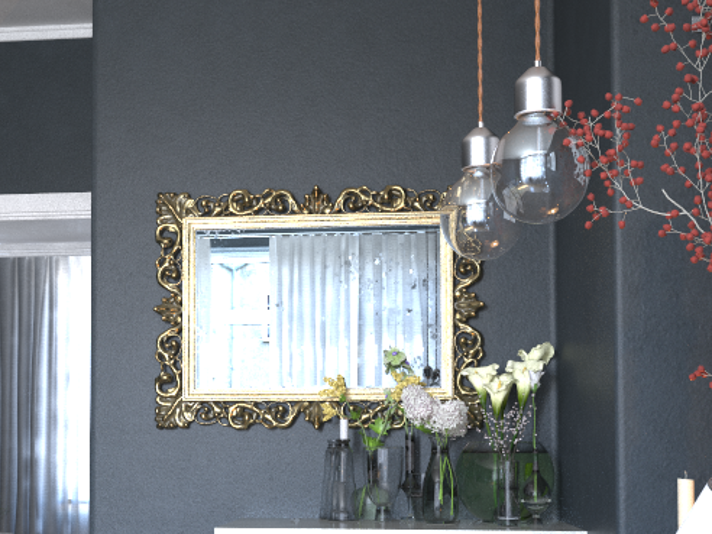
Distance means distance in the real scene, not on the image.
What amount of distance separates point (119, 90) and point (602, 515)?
214 cm

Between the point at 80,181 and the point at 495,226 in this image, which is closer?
the point at 495,226

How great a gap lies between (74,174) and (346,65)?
1656 mm

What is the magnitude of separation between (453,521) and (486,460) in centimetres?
20

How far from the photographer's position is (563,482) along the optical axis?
392cm

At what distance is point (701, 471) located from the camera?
2.95 metres

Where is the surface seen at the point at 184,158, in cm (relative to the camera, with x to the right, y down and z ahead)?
(-56, -36, 423)

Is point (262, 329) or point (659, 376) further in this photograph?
point (262, 329)

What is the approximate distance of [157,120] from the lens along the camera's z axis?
425 centimetres

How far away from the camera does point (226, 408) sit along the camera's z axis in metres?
4.11

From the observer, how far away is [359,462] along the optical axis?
4.07 m

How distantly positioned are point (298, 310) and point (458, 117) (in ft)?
2.61

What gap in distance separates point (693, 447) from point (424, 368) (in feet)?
4.11

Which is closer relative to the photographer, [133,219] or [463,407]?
[463,407]

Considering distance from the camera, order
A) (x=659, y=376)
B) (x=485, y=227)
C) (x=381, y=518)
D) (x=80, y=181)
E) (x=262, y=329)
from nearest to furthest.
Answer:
(x=485, y=227) → (x=659, y=376) → (x=381, y=518) → (x=262, y=329) → (x=80, y=181)

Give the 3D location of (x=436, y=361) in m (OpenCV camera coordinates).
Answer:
(0.25, 0.30, 4.08)

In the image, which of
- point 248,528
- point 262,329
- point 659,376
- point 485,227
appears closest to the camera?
point 485,227

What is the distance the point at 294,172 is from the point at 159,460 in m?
1.03

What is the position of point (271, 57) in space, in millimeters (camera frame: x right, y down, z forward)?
(-280, -681, 4273)

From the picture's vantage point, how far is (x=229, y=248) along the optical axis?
4163 millimetres

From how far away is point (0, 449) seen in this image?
9.80 meters

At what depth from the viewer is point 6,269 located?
32.8ft

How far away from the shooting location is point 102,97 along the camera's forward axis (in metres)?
4.28
